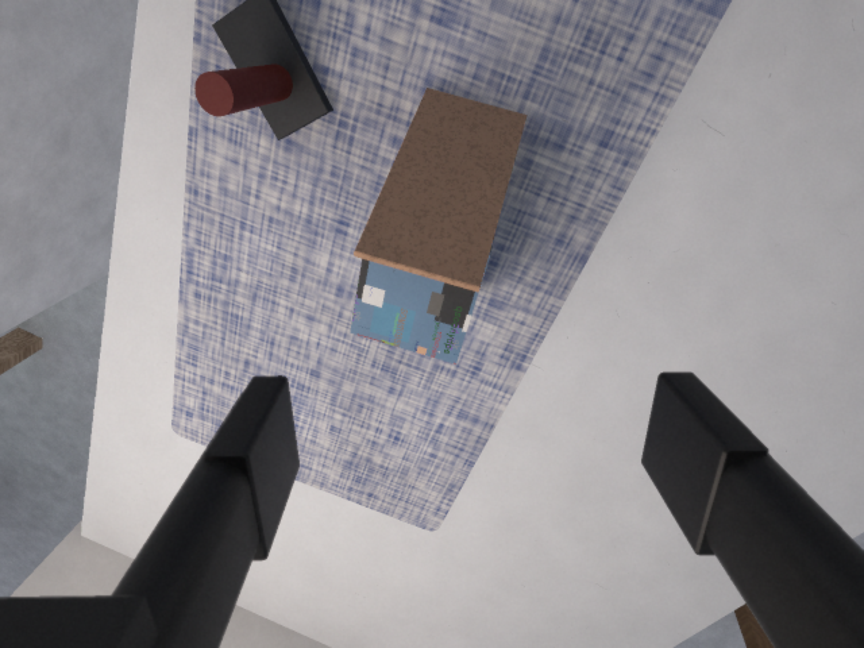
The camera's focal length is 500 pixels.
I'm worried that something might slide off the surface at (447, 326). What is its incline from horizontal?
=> 0°
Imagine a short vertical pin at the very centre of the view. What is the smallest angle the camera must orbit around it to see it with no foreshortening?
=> 58°
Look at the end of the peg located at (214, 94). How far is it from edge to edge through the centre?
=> 18 mm
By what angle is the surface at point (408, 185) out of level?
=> 61°
